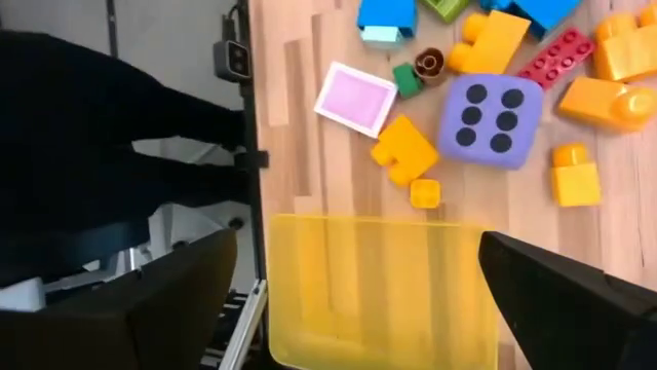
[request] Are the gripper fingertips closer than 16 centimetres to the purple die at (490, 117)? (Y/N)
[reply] N
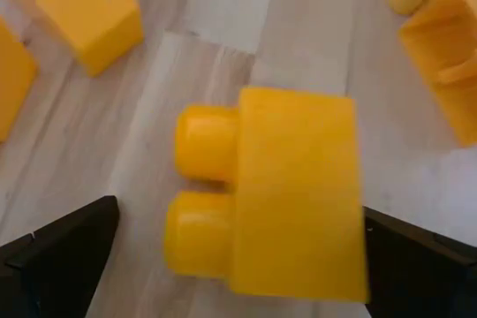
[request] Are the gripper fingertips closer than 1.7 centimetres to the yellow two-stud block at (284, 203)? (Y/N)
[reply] N
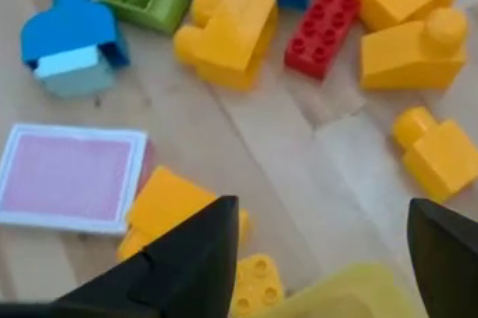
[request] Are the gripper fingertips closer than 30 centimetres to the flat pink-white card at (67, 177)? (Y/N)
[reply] Y
